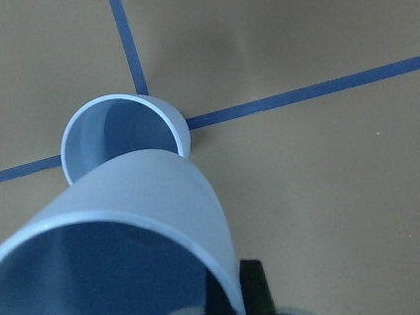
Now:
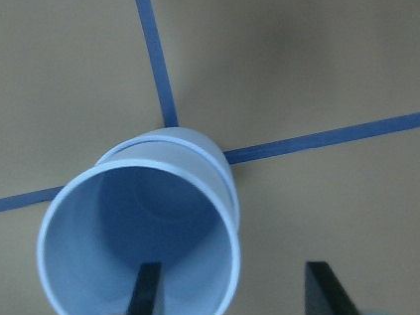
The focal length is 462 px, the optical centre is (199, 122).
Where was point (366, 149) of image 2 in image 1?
[306, 109]
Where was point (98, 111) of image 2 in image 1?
[83, 91]
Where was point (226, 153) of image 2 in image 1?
[189, 120]
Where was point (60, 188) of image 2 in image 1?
[59, 156]
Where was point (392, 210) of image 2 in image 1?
[332, 159]
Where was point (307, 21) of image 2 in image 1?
[249, 4]
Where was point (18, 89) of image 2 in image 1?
[17, 77]
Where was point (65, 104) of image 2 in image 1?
[56, 87]
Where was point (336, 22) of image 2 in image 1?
[272, 3]
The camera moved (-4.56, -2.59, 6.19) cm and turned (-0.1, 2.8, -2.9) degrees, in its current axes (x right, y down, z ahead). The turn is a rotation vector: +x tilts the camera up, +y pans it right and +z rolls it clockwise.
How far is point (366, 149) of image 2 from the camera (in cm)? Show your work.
Same point in image 1: (306, 109)
Lens distortion: small
Corrected for the turn = (306, 109) rotated by (0.1, -2.8, 2.9) degrees = (283, 113)
Parallax in x = 283 - 366 = -83 px
Pixels from centre = 283 - 199 = 84 px
Depth = (focal length · move right - pixels from centre · move ahead) / parallax = (462 · (-4.56) - 84 · 6.19) / (-83) = (-2106.72 - 519.96) / (-83) = -2626.68 / (-83) = 31.6 cm
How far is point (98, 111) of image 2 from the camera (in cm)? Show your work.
Same point in image 1: (83, 91)
Lens distortion: small
Corrected for the turn = (83, 91) rotated by (0.1, -2.8, 2.9) degrees = (60, 83)
Parallax in x = 60 - 98 = -38 px
Pixels from centre = 60 - 199 = -139 px
Depth = (focal length · move right - pixels from centre · move ahead) / parallax = (462 · (-4.56) - (-139) · 6.19) / (-38) = (-2106.72 - (-860.41)) / (-38) = -1246.31 / (-38) = 32.8 cm
